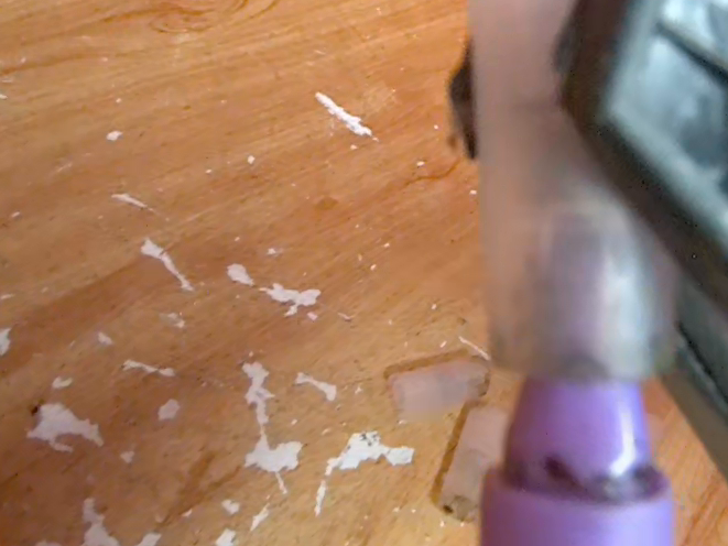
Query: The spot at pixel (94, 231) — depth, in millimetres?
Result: about 277 mm
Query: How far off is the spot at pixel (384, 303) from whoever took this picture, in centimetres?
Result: about 30.0 cm
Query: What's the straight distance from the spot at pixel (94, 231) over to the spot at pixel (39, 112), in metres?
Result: about 0.048 m
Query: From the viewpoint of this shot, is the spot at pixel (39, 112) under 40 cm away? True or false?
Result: true
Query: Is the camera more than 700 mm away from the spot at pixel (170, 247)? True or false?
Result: false
